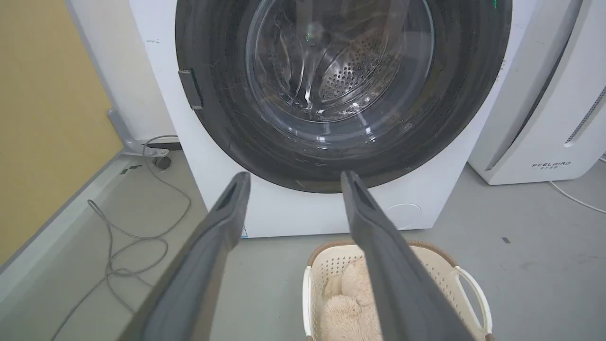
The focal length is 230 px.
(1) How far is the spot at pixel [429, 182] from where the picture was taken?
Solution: 54 cm
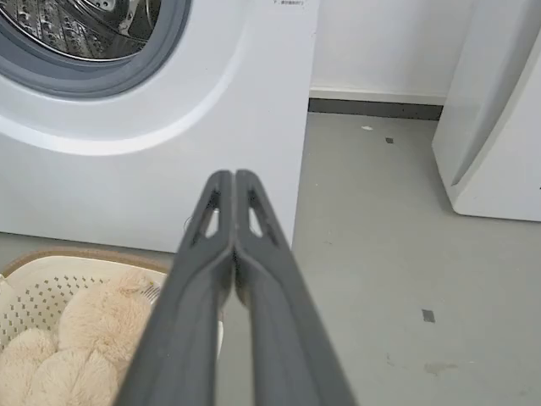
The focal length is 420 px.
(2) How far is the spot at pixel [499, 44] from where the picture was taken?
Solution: 65 cm
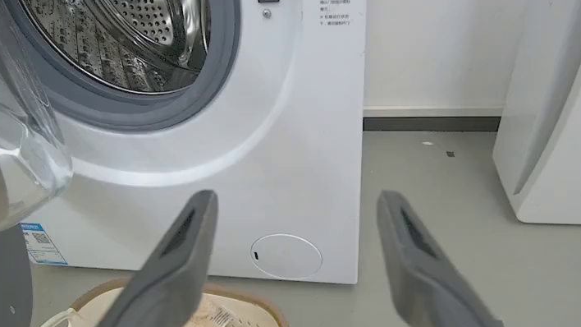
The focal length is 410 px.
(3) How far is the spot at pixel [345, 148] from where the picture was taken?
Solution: 50 cm
